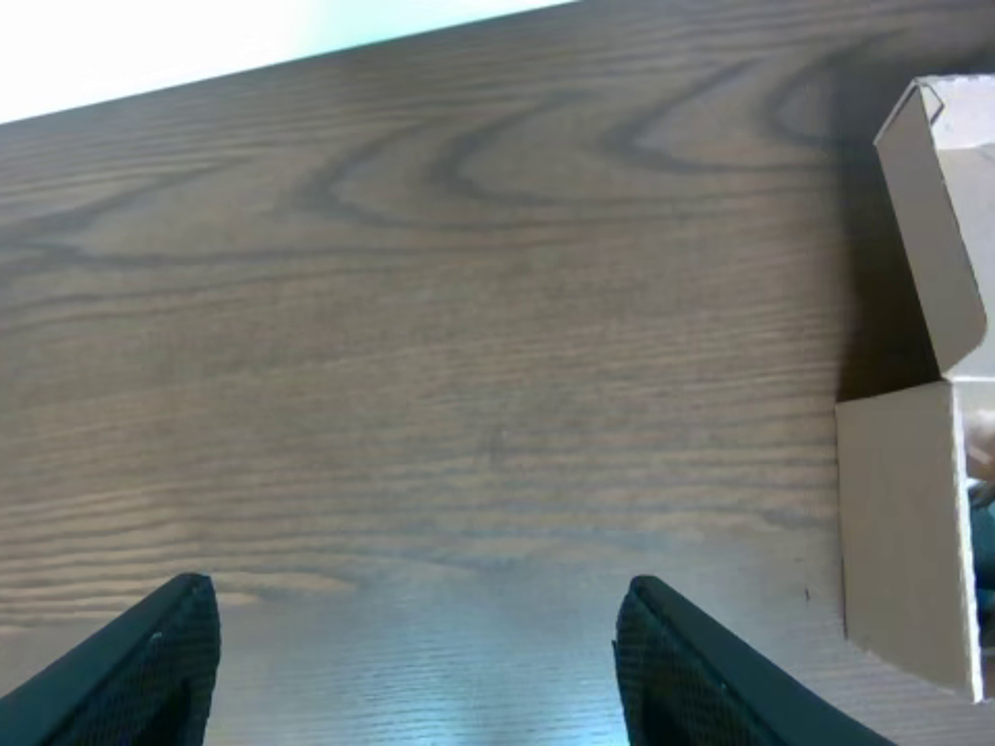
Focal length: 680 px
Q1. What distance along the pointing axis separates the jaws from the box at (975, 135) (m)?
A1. 0.275 metres in the pointing direction.

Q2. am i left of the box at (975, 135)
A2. yes

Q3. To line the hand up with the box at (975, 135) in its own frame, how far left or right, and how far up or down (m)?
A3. Shift 0.278 metres to the right and 0.033 metres up.

